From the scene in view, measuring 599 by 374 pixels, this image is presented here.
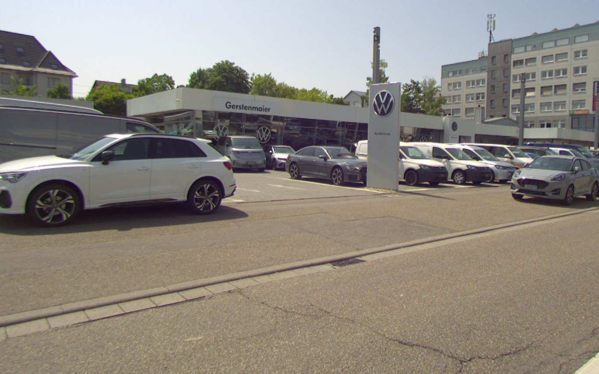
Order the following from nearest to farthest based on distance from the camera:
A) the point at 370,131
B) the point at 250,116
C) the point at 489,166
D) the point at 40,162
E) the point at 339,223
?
the point at 40,162, the point at 339,223, the point at 370,131, the point at 489,166, the point at 250,116

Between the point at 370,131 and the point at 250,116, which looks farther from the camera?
the point at 250,116

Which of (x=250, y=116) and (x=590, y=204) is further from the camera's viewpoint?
(x=250, y=116)

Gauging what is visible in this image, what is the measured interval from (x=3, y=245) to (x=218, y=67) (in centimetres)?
7475

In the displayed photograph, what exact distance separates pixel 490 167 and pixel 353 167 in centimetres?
854

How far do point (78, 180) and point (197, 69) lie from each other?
232ft

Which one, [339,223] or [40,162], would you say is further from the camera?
[339,223]

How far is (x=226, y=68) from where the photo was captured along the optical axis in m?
76.0

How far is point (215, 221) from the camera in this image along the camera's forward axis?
333 inches

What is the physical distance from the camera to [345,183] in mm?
16774

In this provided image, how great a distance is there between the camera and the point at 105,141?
9107mm

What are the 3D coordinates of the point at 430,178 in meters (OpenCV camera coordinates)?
(5.25, -0.33, 17.09)

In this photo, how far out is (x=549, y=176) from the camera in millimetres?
13107

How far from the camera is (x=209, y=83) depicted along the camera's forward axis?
7478cm

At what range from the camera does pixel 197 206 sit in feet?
29.7

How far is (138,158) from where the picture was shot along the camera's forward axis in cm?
917

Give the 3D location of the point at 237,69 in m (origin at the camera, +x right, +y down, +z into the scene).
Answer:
(-11.23, -20.63, 78.43)

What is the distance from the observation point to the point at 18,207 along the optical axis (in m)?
7.27

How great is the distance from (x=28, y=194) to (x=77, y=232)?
3.88ft

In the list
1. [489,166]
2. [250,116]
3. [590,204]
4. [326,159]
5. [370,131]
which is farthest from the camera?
[250,116]

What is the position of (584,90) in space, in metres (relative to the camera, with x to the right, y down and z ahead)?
(51.25, -16.51, 73.89)

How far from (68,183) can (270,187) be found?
8284 mm

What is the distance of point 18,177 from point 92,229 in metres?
1.37
